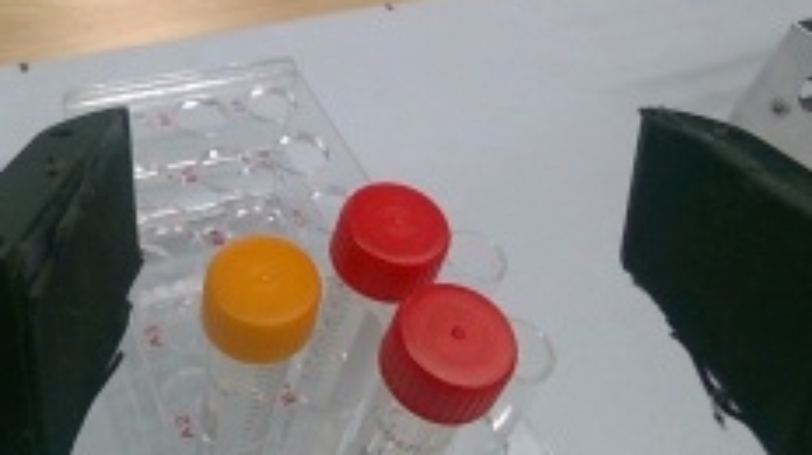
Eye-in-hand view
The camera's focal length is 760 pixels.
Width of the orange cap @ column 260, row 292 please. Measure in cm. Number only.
1.9

